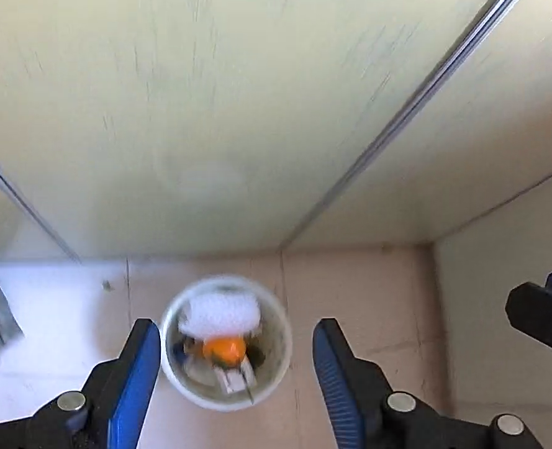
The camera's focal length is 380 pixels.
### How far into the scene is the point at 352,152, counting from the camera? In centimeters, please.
about 39.9 centimeters

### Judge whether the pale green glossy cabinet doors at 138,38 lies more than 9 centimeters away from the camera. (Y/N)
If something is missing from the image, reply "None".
Y

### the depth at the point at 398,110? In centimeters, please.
about 33.1 centimeters

